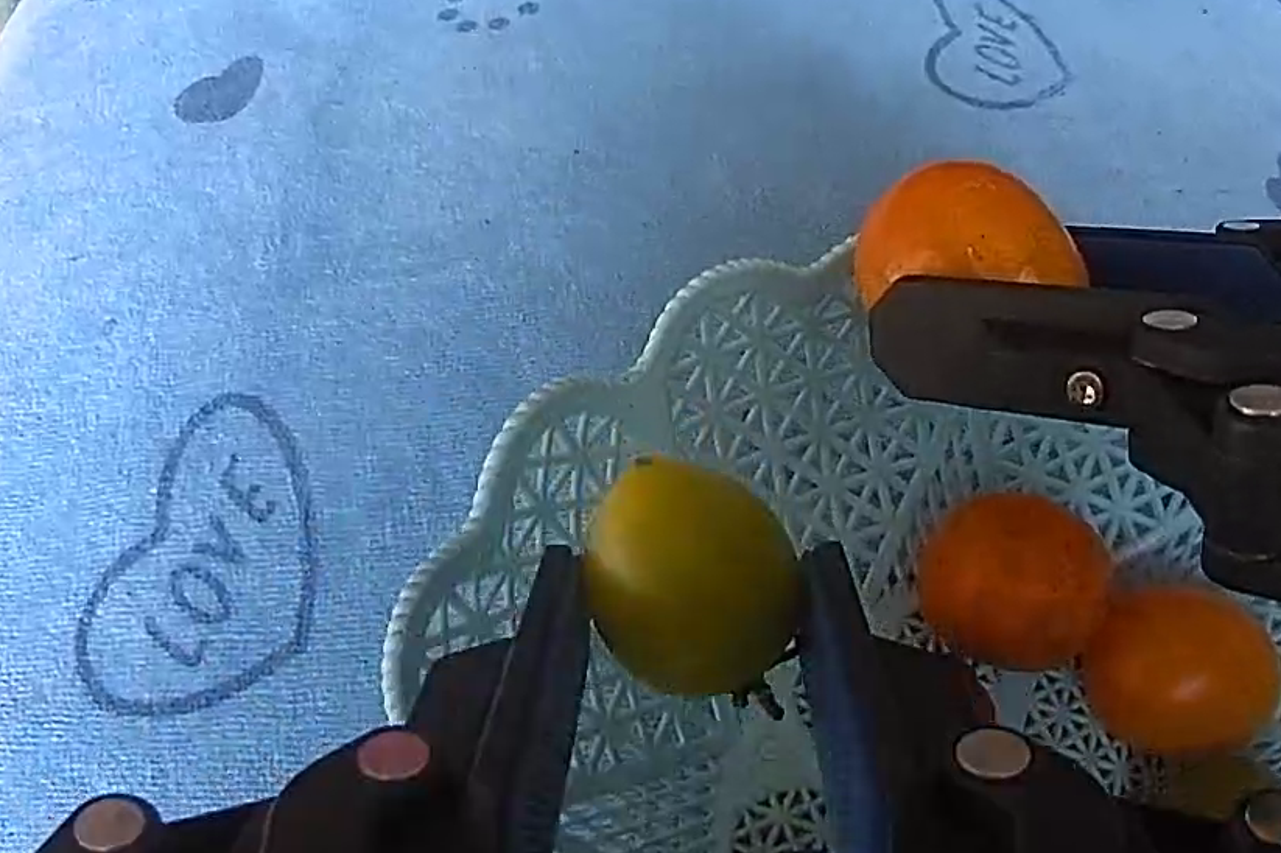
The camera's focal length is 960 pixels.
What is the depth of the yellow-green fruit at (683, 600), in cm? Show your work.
Physical size: about 2.7 cm
Edges: (655, 686), (725, 477)
Apparent size = sqrt((725 - 655)^2 + (686 - 477)^2) = 220 px
Depth = focal length * physical size / apparent size = 960 * 2.7 / 220 = 11.8 cm
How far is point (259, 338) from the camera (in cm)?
22.9
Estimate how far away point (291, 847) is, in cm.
6.5
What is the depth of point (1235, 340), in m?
0.094
